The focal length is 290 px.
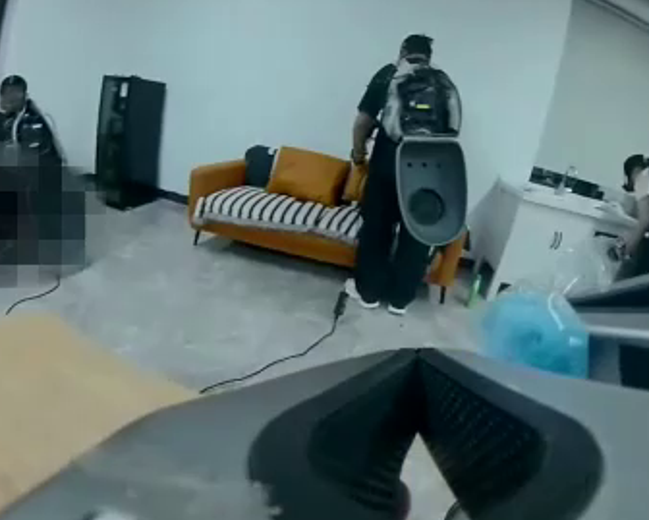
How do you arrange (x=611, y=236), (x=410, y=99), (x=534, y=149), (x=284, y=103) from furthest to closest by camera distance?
(x=284, y=103)
(x=534, y=149)
(x=611, y=236)
(x=410, y=99)

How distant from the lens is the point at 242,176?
82.52 inches

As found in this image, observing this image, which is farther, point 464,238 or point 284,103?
point 284,103

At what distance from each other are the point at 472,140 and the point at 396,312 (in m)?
1.273

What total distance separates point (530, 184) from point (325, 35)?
1818 millimetres

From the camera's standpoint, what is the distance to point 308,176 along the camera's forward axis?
189.2cm

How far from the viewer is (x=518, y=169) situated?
167.9 centimetres

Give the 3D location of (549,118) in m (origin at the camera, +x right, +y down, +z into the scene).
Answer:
(1.599, -0.999, 1.522)

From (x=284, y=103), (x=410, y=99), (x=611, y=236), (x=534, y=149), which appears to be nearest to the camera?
(x=410, y=99)

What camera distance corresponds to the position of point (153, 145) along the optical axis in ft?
7.615

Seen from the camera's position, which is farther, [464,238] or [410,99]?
[464,238]

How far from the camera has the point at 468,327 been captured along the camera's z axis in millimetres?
1461

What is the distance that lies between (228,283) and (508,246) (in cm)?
163.3

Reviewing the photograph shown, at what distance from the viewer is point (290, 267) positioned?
1.874 m

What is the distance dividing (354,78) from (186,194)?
1.727 metres

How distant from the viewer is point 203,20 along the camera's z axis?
6.066 feet

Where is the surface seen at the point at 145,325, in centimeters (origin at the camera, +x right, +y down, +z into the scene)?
(-78.9, 30.2, 127.6)

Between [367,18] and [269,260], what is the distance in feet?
5.764

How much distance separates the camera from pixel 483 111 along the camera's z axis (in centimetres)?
159.2

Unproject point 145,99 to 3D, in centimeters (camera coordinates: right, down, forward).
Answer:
(-146.5, -115.9, 201.6)

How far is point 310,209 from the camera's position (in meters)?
1.761

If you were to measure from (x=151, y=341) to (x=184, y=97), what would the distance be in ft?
6.310

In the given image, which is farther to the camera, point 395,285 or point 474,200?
point 474,200
